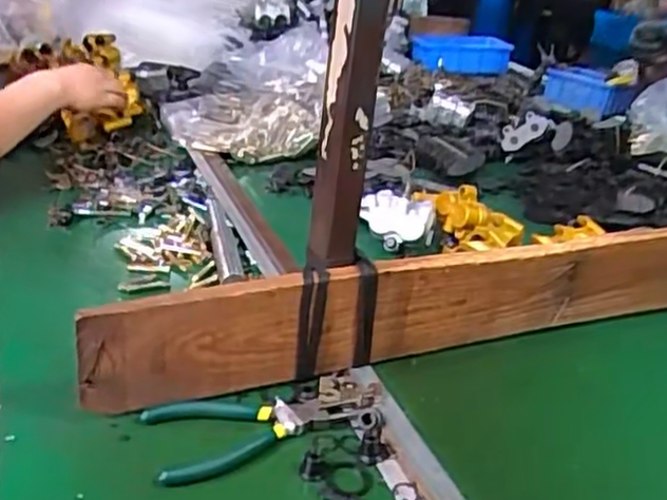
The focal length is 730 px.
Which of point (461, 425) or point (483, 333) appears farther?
point (483, 333)

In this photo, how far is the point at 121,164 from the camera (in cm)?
93.7

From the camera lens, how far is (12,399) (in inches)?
21.60

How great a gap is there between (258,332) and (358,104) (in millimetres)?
184

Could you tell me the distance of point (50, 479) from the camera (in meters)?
0.479

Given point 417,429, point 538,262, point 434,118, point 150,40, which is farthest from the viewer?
point 150,40

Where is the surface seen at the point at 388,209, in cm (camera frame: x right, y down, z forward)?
(6.3, -4.6, 82.6)

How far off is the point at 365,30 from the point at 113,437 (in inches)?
13.13

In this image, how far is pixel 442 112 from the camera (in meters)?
1.174

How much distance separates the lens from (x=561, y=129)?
1108 mm

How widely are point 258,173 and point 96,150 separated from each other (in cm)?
21.1

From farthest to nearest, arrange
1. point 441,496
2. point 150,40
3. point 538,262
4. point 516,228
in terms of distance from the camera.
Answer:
1. point 150,40
2. point 516,228
3. point 538,262
4. point 441,496

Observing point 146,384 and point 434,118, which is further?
point 434,118

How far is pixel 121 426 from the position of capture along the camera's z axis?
20.74 inches

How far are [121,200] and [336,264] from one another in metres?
0.366

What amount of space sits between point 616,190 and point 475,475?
614mm

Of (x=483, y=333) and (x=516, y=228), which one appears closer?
(x=483, y=333)

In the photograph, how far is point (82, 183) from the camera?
2.902 feet

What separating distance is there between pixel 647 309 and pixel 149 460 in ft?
1.705

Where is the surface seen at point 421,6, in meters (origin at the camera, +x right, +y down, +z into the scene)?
(0.248, -0.684, 2.056)

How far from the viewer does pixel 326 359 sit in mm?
590

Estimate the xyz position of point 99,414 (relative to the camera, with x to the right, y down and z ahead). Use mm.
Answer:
(-168, 118, 527)

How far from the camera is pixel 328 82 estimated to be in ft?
1.730
